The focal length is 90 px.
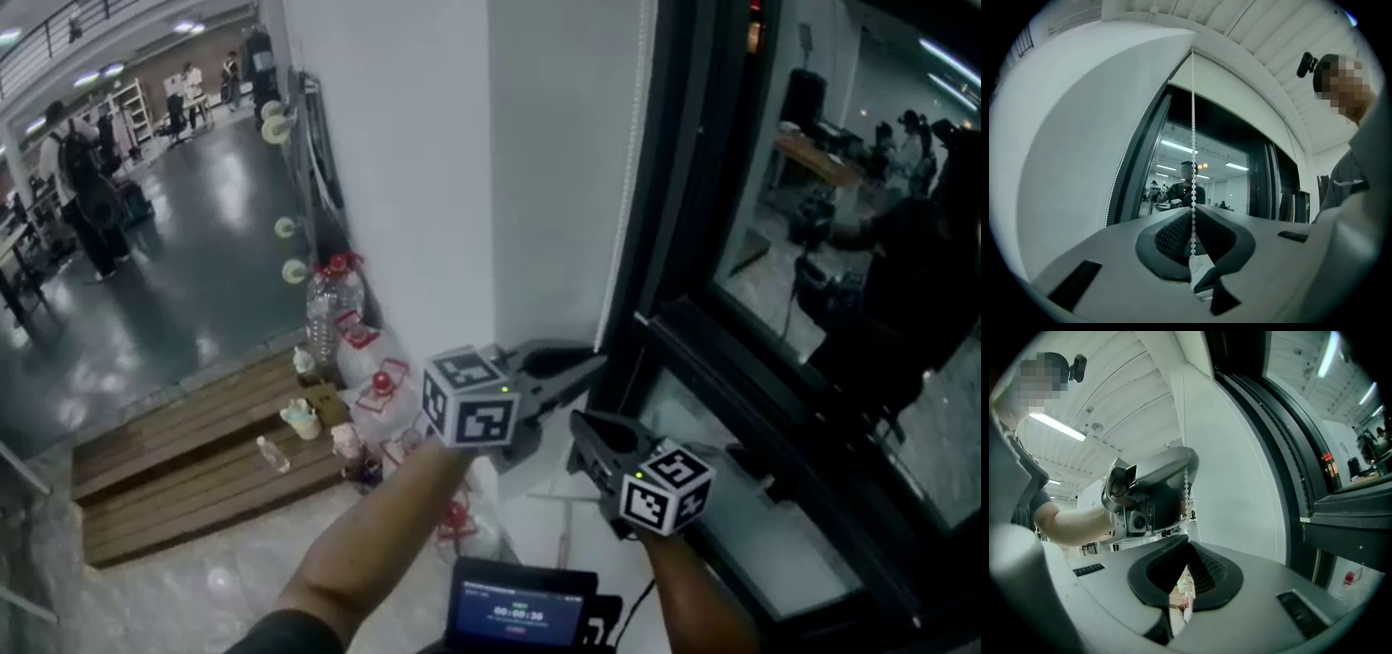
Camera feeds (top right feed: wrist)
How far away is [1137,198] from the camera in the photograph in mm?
274

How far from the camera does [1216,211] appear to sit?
0.082 metres

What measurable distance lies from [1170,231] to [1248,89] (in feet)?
4.022

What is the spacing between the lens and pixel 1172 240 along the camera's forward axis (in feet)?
0.216

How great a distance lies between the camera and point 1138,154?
0.299 meters

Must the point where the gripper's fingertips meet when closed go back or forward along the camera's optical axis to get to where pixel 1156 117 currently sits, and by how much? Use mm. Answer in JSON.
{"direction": "forward", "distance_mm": 252}

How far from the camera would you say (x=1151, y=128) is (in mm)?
343

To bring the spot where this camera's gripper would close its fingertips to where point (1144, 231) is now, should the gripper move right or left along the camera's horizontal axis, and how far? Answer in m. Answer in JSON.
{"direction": "left", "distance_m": 0.038}

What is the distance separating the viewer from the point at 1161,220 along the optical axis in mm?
68

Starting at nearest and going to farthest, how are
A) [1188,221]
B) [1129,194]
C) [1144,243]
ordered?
[1144,243], [1188,221], [1129,194]

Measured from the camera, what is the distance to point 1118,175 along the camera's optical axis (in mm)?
232

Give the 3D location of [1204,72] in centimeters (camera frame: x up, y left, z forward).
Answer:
(60.6, -9.8, 51.8)

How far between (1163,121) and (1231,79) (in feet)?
2.651

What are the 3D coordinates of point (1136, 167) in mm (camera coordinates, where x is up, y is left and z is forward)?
(-23, 177, 285)

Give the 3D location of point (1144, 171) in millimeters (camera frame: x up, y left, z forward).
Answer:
(-40, 157, 308)

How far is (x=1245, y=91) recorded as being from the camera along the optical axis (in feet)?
2.281

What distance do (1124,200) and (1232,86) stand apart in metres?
0.967

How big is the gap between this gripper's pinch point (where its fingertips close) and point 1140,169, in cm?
25.0

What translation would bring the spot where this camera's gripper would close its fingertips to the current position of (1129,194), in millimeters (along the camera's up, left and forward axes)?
(-54, 197, 144)

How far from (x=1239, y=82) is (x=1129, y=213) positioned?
4.180 feet

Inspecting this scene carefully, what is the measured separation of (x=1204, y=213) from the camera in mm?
85

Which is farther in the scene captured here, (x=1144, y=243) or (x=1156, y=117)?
(x=1156, y=117)

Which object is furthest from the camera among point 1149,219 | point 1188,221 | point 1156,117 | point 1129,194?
point 1156,117

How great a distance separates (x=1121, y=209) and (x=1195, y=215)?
264 millimetres

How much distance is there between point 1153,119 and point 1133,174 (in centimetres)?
22.9

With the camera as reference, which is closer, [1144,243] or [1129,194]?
[1144,243]

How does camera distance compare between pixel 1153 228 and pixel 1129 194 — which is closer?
pixel 1153 228
